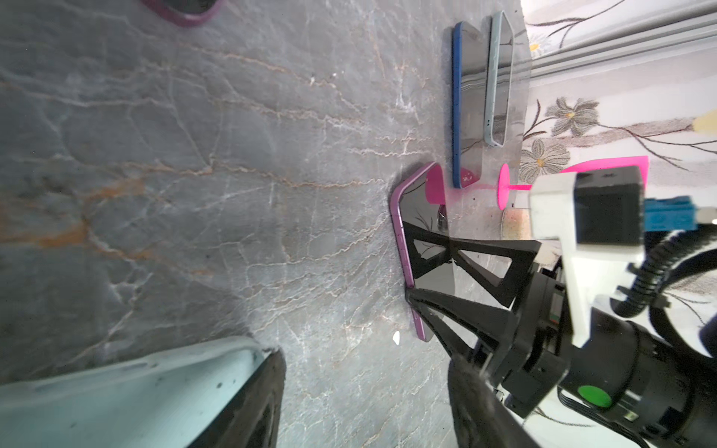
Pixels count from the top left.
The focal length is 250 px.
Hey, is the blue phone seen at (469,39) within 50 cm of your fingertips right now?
yes
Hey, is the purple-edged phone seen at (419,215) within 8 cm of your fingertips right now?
no
